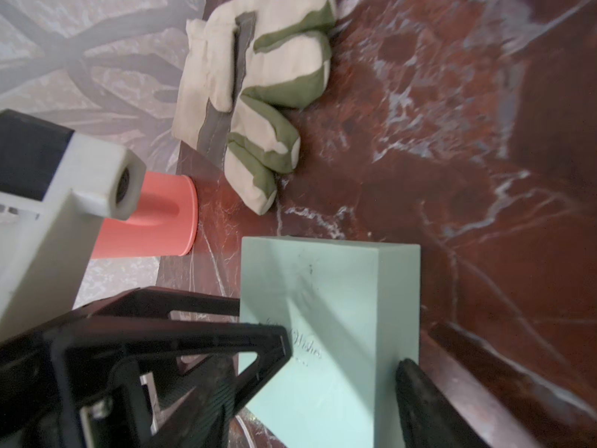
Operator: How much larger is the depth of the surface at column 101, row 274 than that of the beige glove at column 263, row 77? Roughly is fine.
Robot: 11 inches
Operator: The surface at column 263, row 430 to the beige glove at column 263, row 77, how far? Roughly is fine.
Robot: 10 inches
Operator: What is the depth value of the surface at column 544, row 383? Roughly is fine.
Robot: 3 inches
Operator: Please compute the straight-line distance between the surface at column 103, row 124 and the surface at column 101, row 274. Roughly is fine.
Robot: 10 inches
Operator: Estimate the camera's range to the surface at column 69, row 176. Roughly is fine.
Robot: 4 inches
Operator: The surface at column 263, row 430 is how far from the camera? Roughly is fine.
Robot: 8 inches
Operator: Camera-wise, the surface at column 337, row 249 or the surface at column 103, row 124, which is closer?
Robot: the surface at column 337, row 249
